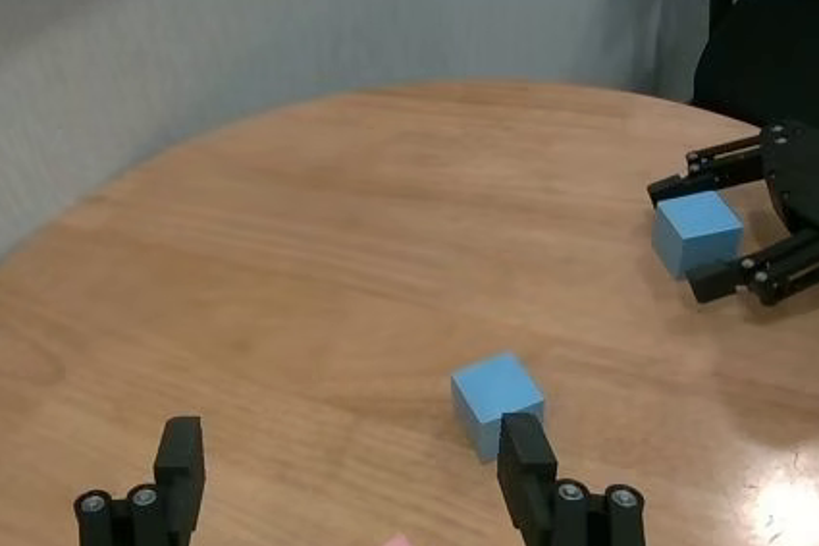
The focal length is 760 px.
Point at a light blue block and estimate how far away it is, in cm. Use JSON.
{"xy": [494, 386], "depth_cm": 32.7}
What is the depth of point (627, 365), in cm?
35.7
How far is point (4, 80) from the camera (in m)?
0.475
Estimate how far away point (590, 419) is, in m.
0.339
